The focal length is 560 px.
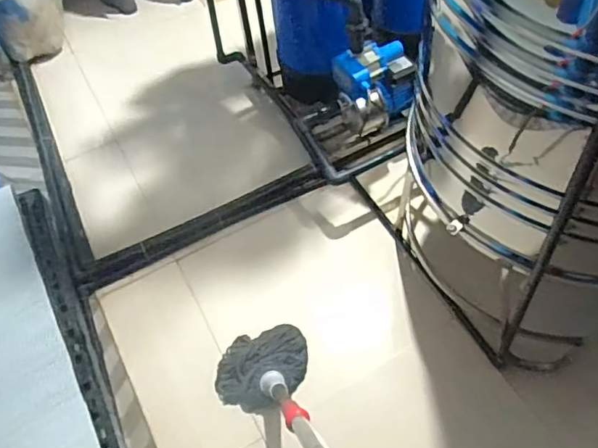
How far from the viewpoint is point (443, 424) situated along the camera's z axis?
1.420 metres

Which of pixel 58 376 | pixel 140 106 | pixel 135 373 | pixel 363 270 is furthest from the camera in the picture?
pixel 140 106

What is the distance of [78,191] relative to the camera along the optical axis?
187.3cm

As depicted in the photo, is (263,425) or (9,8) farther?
(9,8)

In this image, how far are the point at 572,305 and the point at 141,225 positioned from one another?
1.336 m

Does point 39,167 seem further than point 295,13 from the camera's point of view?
Yes

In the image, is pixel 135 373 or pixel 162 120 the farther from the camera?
pixel 162 120

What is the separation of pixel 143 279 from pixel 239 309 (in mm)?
292

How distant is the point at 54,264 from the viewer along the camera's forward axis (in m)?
1.509

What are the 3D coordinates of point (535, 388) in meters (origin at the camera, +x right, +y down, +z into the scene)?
(0.603, 0.416, 1.403)

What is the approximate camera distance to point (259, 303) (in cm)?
162.6

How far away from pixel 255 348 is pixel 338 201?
0.548 metres

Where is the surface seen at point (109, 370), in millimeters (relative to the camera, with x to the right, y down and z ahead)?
(-485, 376, 1505)

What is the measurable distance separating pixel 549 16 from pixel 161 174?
1.418m

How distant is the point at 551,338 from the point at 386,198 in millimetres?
636

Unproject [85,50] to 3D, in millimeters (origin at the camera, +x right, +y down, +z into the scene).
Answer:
(-856, -707, 2297)

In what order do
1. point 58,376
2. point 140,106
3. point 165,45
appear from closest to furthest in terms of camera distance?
point 58,376
point 140,106
point 165,45

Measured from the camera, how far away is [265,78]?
2006 millimetres

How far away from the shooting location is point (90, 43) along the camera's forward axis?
2318 millimetres

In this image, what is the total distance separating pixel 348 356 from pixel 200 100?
1.129 meters

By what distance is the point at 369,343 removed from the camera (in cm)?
152.6

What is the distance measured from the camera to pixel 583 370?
1376 millimetres

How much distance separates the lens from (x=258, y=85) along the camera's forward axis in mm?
2028
